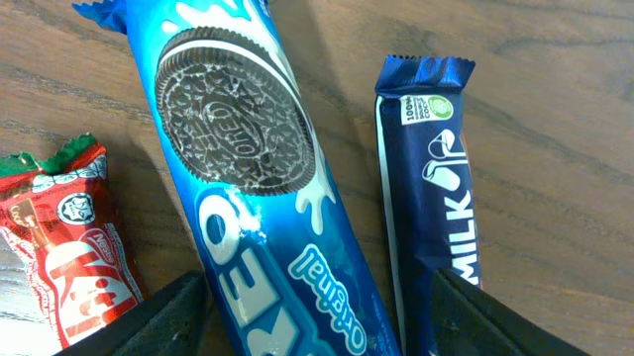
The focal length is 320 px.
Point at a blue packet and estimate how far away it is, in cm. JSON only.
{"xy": [298, 298], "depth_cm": 7.8}
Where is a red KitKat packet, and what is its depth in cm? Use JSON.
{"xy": [57, 213], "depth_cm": 8.8}
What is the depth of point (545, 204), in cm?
14.4
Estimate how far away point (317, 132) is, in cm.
12.8
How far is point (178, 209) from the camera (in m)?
0.115
